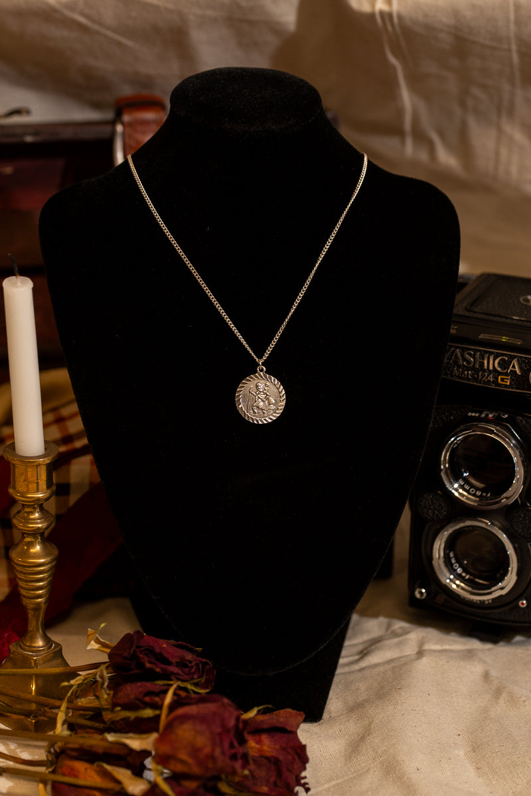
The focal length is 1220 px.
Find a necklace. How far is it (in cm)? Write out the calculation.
Location: (259, 383)
Edge pixels: (130, 156), (268, 422)
Apparent size = √((268 − 130)² + (422 − 156)²) = 300 px
Actual size ≈ 12.9 cm
Depth = focal length × actual size ÷ apparent size = 1220 × 12.9 ÷ 300 = 52.5 cm
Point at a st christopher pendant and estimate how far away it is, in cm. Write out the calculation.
Location: (260, 397)
Edge pixels: (258, 422), (263, 365)
Apparent size = √((263 − 258)² + (422 − 365)²) = 57 px
Actual size ≈ 2.5 cm
Depth = focal length × actual size ÷ apparent size = 1220 × 2.5 ÷ 57 = 53.5 cm
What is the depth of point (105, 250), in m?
0.537
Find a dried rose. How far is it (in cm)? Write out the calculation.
Location: (160, 661)
Edge pixels: (110, 650), (214, 673)
Apparent size = √((214 − 110)² + (673 − 650)²) = 107 px
Actual size ≈ 4.0 cm
Depth = focal length × actual size ÷ apparent size = 1220 × 4.0 ÷ 107 = 45.6 cm
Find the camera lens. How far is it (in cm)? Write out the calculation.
Location: (483, 465)
Edge pixels: (456, 431), (511, 501)
Apparent size = √((511 − 456)² + (501 − 431)²) = 89 px
Actual size ≈ 4.2 cm
Depth = focal length × actual size ÷ apparent size = 1220 × 4.2 ÷ 89 = 57.6 cm
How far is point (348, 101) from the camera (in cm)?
75.3
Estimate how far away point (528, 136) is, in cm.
72.2
